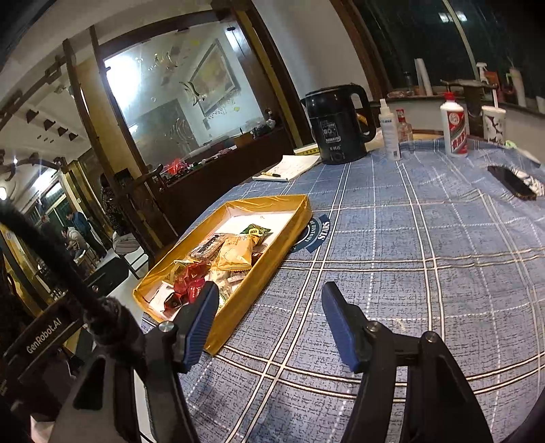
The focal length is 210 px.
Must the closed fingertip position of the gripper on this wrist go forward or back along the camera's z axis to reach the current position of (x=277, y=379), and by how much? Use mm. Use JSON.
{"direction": "forward", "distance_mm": 34}

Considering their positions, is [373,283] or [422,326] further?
[373,283]

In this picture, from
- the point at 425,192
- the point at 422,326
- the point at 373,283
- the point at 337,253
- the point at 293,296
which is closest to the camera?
the point at 422,326

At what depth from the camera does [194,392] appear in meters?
0.168

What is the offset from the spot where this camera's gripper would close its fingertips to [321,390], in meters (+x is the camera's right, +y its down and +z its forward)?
(0.044, 0.104, 0.012)

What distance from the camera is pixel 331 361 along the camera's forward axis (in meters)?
0.162

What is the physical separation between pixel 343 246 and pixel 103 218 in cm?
472.4

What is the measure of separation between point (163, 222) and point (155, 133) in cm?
65.7

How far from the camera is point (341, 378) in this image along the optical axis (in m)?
0.144

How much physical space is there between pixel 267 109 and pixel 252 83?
29.3 centimetres

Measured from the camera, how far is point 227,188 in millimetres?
1531

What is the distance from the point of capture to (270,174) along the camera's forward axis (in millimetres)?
695

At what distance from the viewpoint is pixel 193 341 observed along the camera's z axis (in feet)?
0.227

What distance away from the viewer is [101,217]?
332.4cm

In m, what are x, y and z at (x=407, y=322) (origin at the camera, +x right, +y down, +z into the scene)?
(0.135, 0.090, 0.159)

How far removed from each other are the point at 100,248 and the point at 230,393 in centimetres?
477.3

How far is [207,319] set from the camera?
88 millimetres

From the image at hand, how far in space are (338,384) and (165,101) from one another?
1757 millimetres

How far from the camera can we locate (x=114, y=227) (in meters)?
1.922

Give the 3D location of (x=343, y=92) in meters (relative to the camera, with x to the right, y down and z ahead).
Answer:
(0.209, -0.393, 0.478)

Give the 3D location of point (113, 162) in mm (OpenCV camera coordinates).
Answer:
(-1117, -482, 1128)

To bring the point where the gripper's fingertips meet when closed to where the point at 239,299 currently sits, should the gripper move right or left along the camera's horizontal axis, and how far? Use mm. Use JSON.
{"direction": "left", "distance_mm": 37}

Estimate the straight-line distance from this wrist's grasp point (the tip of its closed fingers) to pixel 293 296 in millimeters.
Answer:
132

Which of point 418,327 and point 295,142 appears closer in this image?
point 418,327

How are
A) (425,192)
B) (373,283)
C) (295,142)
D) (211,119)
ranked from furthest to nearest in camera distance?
(295,142) > (211,119) > (425,192) > (373,283)

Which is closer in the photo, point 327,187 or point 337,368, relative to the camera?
point 337,368

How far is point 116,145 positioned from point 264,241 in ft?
4.623
